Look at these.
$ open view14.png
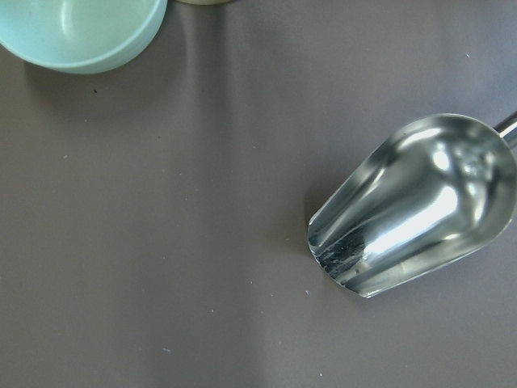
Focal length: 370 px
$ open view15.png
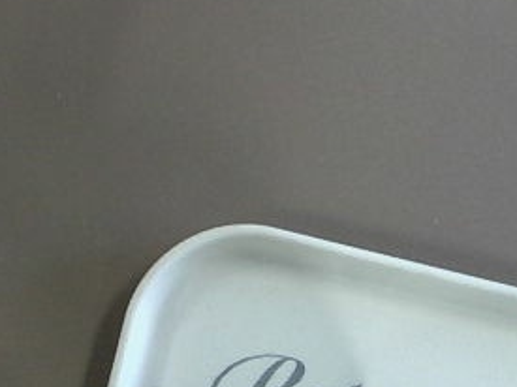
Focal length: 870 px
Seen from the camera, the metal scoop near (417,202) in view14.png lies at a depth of 27.1 cm.
